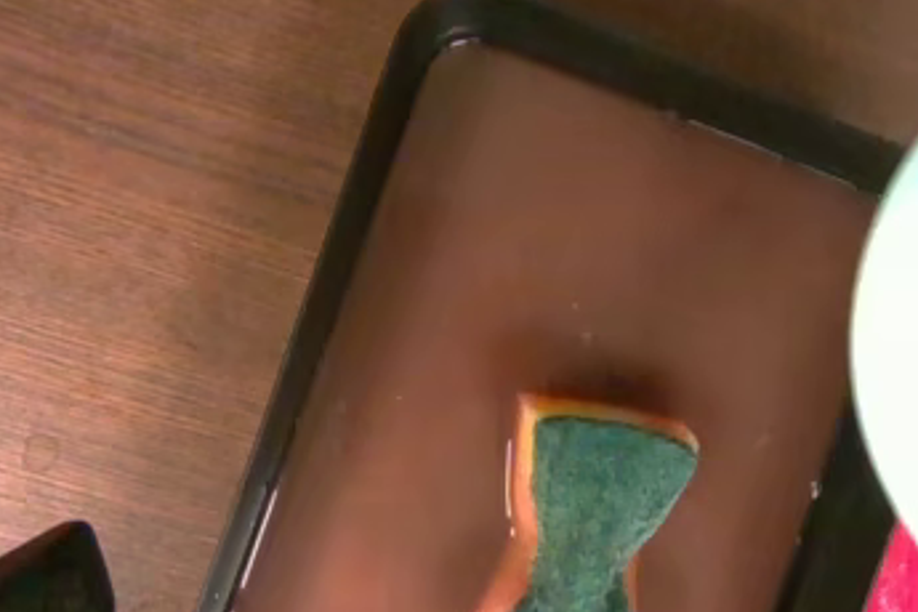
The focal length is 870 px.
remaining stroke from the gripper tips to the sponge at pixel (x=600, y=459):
13 cm
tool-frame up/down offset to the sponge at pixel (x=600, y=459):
9 cm down
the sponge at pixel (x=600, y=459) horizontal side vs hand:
Right
